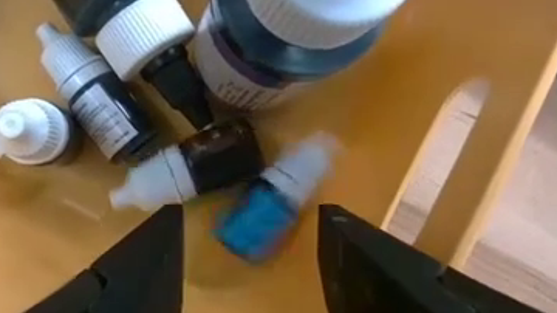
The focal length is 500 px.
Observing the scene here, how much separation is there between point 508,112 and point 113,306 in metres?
0.084

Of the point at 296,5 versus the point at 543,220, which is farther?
the point at 543,220

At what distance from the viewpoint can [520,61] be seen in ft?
0.362

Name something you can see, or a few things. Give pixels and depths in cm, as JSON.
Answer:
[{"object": "small blue food coloring bottle", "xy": [262, 213], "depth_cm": 15.4}]

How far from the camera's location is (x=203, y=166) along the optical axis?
14.7 cm

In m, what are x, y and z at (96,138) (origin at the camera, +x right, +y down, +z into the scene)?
(-0.056, -0.005, 0.147)

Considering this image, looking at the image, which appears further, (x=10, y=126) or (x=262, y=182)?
(x=262, y=182)

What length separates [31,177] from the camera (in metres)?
0.154

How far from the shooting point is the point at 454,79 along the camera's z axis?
0.132 m

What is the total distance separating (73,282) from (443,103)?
0.326 ft

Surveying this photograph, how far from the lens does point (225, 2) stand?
96 millimetres

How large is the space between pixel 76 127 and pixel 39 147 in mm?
22

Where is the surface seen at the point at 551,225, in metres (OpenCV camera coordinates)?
(0.098, 0.025, 0.198)

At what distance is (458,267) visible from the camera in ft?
0.324

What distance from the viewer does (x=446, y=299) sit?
6.8cm

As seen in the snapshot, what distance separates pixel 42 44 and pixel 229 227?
0.278 feet

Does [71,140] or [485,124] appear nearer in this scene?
[485,124]

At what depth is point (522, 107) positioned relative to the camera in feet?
0.339
